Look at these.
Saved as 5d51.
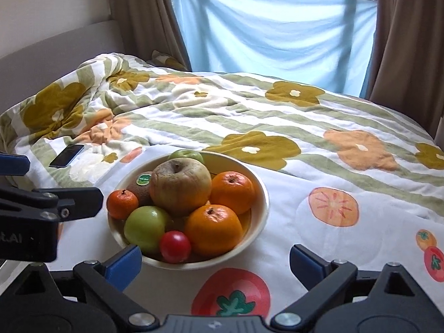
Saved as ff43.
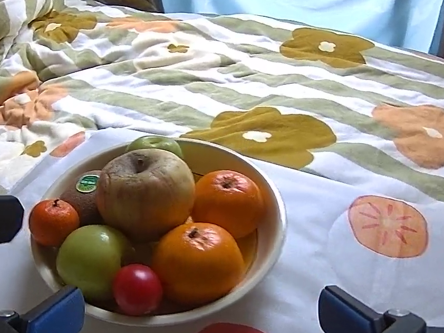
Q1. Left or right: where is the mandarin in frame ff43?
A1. Left

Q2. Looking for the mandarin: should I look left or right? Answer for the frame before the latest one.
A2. Left

